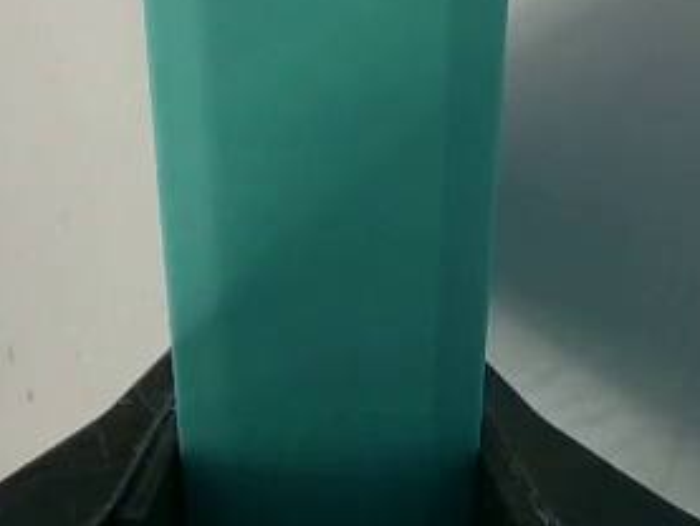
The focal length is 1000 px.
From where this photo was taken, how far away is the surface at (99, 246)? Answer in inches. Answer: 14.2 in
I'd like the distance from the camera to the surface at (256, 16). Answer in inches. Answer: 3.3 in
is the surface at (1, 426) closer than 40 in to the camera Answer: yes
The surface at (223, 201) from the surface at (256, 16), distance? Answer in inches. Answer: 0.7 in
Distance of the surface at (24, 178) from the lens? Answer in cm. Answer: 42.1 cm
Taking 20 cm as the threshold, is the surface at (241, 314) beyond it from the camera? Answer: no
